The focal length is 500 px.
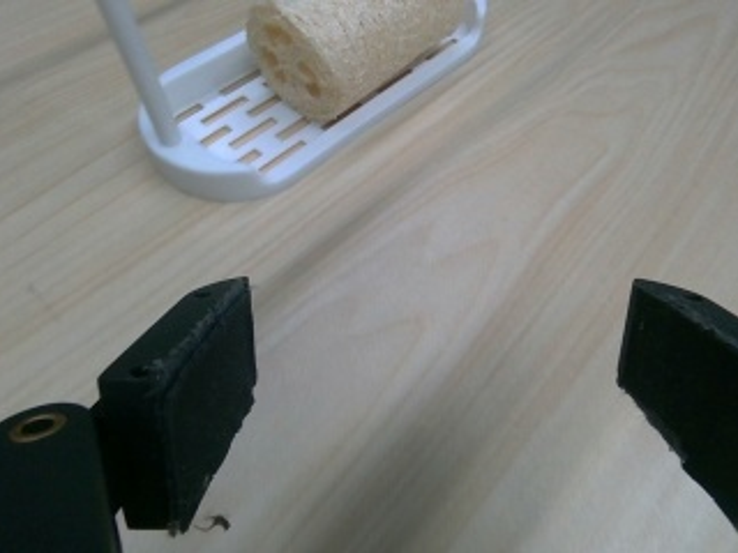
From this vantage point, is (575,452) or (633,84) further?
(633,84)

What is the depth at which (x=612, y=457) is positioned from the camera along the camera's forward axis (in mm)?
140

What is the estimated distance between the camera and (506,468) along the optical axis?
13.8 cm

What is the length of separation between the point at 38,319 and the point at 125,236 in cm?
3.7

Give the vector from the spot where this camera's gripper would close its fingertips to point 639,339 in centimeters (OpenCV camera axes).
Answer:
(3.3, 0.5, -2.4)

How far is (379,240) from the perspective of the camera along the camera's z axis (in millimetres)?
176

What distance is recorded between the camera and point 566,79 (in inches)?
8.77

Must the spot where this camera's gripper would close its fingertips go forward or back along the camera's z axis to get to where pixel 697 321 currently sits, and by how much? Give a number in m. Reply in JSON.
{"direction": "back", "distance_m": 0.037}

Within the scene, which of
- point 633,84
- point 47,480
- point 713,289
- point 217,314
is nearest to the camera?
point 47,480

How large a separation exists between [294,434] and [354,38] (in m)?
0.136

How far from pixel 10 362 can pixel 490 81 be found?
8.19 inches

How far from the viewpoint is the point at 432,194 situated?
18.7 cm

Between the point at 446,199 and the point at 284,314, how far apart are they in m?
0.074

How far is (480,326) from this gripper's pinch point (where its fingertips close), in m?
0.053

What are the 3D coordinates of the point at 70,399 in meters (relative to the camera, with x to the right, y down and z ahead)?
(-0.085, 0.035, 0.146)

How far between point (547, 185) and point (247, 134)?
0.391 ft

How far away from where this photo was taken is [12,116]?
0.204 m

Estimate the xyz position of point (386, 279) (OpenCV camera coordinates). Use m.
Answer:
(0.006, 0.001, 0.168)

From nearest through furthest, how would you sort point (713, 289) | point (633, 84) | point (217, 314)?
point (217, 314)
point (713, 289)
point (633, 84)

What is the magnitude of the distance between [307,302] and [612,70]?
0.597ft

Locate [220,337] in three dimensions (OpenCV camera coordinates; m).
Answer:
(-0.024, 0.010, 0.081)

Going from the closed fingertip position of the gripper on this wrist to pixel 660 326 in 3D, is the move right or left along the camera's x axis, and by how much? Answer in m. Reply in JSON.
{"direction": "right", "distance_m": 0.034}

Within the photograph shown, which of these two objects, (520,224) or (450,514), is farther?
(520,224)

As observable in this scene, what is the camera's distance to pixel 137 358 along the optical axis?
0.069 metres

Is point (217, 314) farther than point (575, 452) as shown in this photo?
No

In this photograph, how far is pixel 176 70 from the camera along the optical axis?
0.196 m

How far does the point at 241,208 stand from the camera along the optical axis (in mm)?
183
